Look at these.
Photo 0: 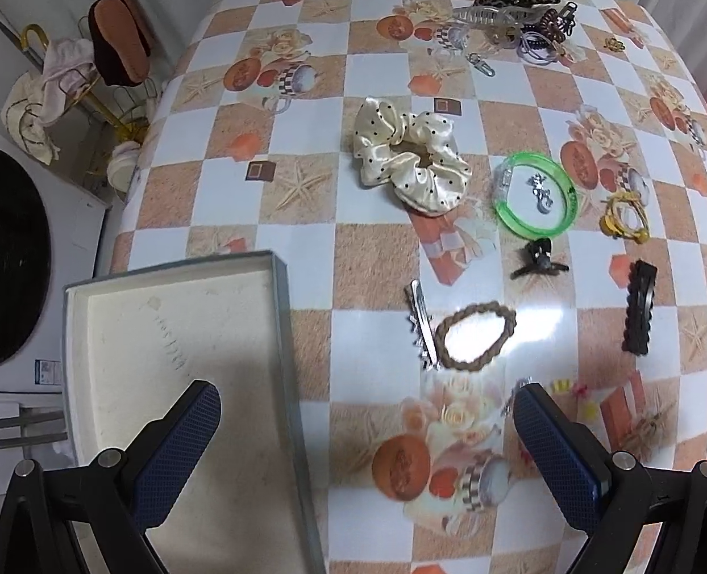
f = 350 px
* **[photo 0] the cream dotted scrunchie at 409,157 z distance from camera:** 25.0 centimetres.
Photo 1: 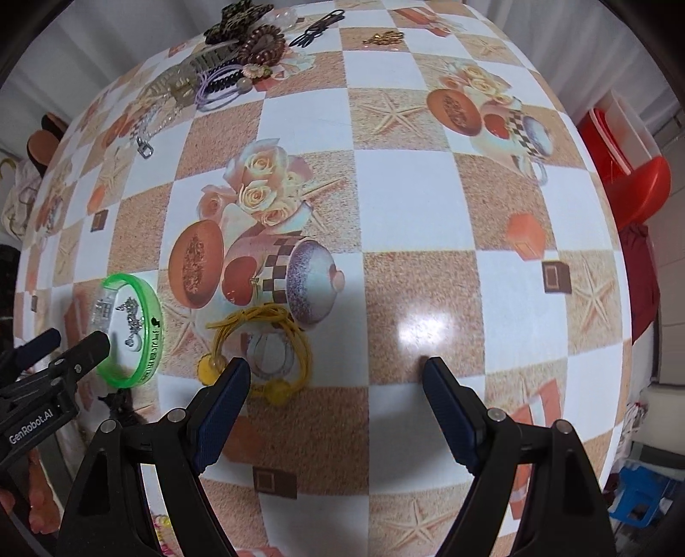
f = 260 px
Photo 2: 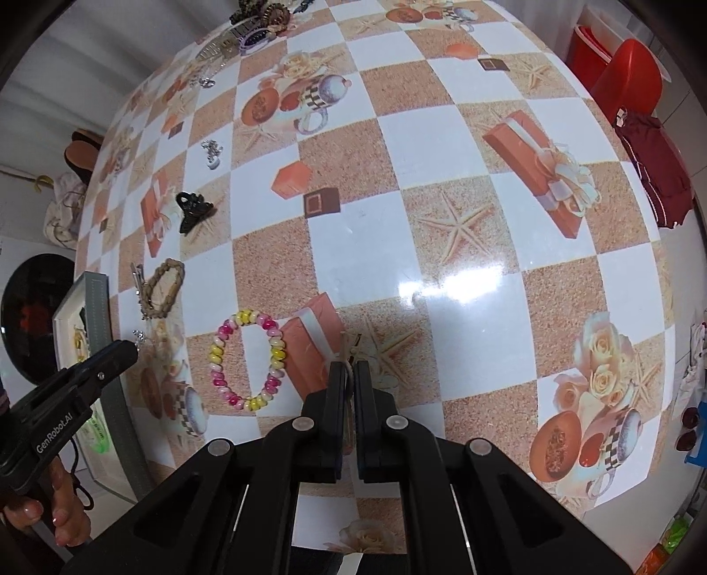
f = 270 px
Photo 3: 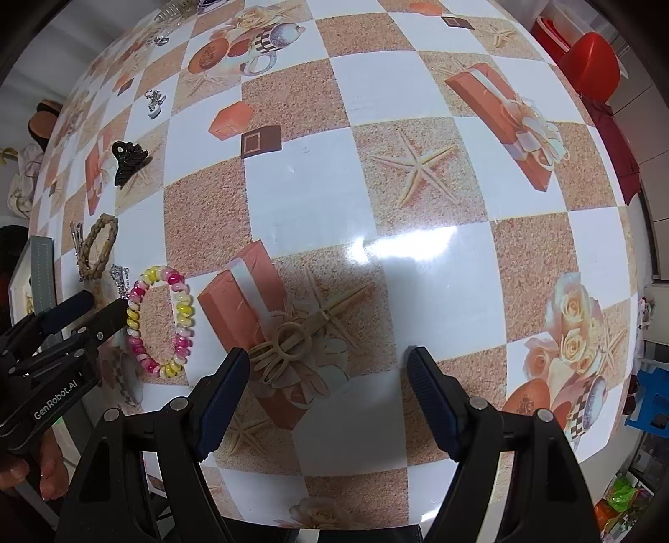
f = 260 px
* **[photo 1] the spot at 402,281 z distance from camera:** 12.9 centimetres.
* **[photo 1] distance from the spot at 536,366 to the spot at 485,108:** 18.5 centimetres.
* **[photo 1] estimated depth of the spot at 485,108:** 14.1 centimetres.
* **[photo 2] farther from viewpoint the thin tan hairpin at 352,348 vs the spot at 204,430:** The spot at 204,430.
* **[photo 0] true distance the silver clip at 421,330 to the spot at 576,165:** 21.3 centimetres.
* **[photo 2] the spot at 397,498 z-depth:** 14.7 centimetres.
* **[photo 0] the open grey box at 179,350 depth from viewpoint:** 24.8 centimetres.
